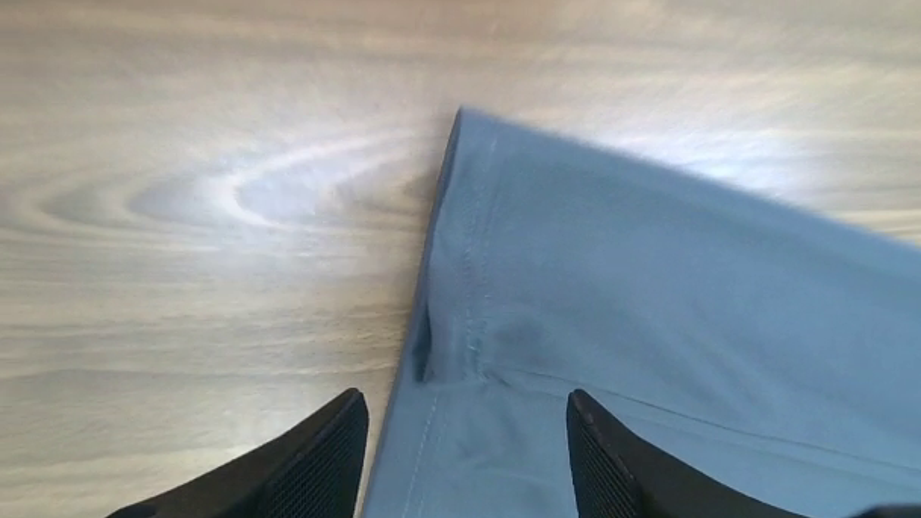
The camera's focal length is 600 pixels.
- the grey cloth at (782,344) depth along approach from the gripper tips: 0.070 metres
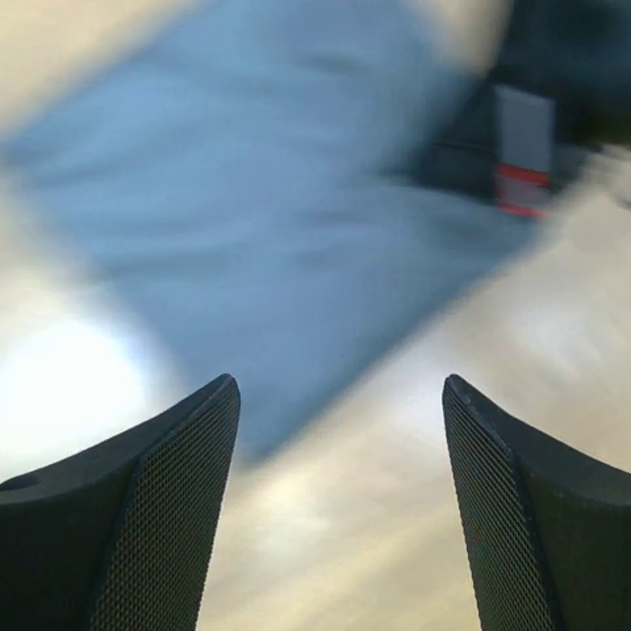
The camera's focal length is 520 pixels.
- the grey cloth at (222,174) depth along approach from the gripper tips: 0.161 metres
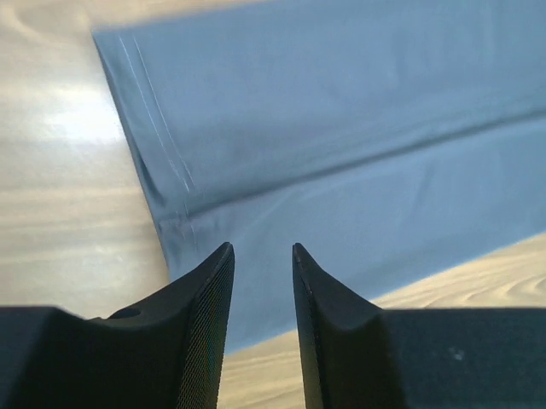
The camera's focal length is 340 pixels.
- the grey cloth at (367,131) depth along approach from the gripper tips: 0.108 metres
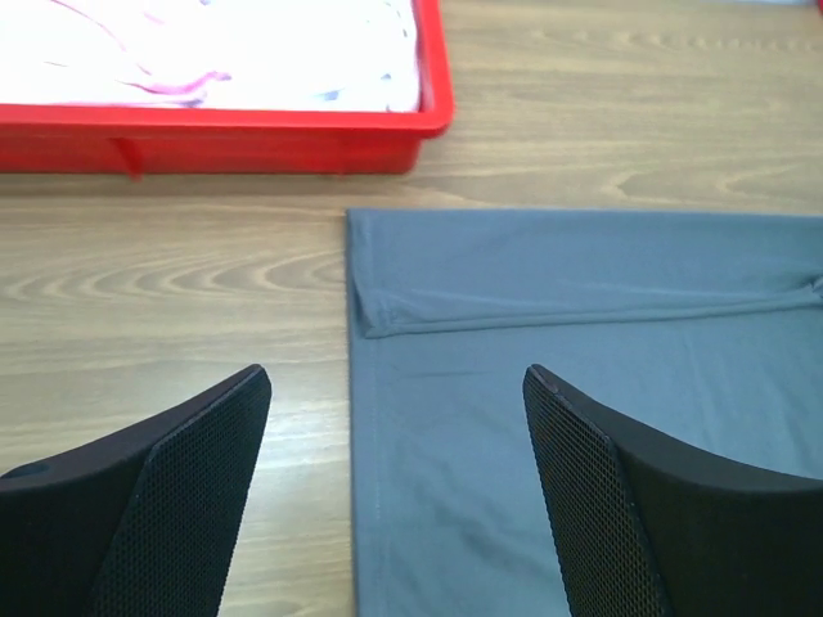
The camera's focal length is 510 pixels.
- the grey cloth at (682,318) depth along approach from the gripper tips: 0.170 metres
